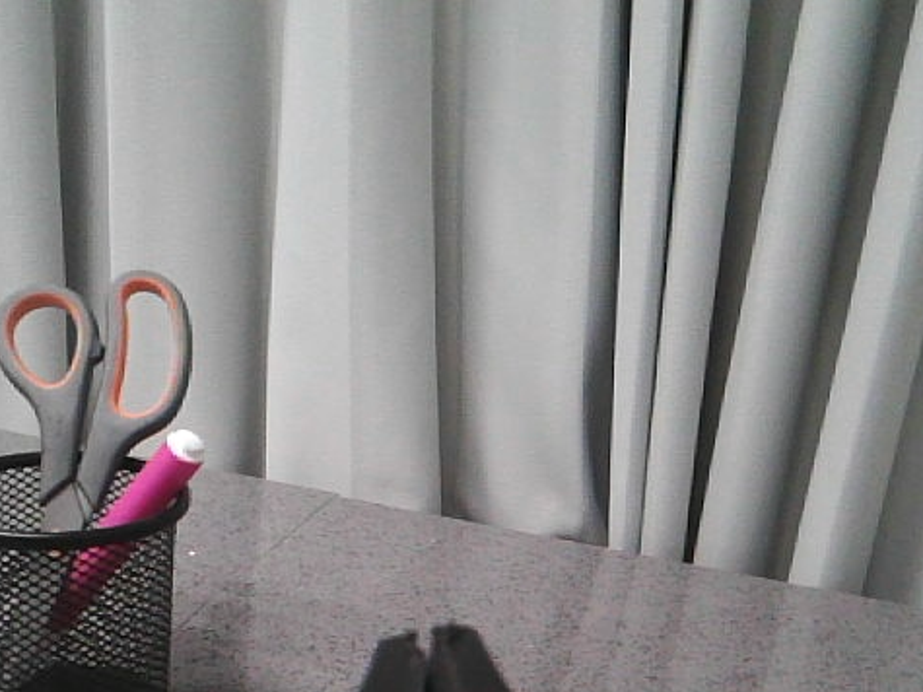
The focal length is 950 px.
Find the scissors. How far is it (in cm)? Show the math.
Position in the image: (78, 463)
Opposite edges: (37, 413), (189, 371)
Size in the image = √((189 − 37)² + (413 − 371)²) = 158 px
Real size ≈ 6.2 cm
Distance from the camera = focal length × real size / size in the image = 950 × 6.2 / 158 = 37.3 cm
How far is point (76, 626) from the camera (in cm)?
32.3
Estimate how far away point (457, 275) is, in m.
0.638
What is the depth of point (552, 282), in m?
0.616
